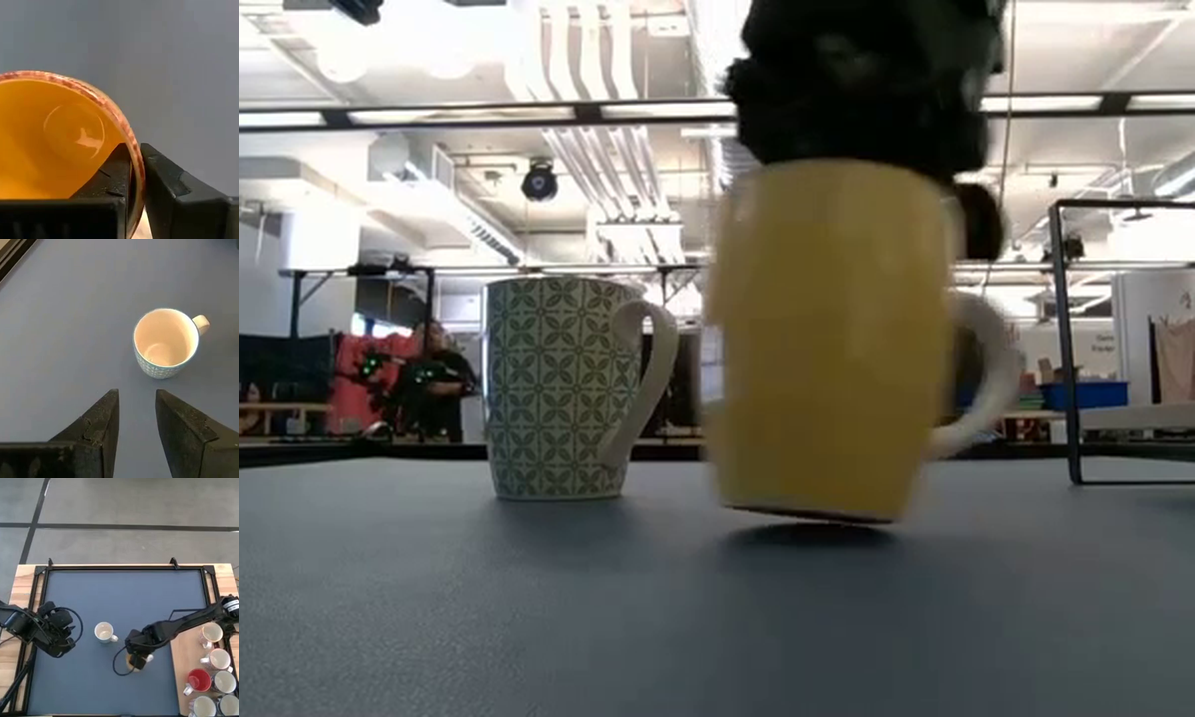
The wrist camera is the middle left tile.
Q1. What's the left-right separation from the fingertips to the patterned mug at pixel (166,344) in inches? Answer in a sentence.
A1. I need to move sideways to line up with the patterned mug at pixel (166,344), and the move is 2.8 in right.

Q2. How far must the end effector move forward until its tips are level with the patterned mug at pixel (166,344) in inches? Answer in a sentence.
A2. Counting only the direction the gripper points, the patterned mug at pixel (166,344) is ahead of the jaw tips by 10.0 in.

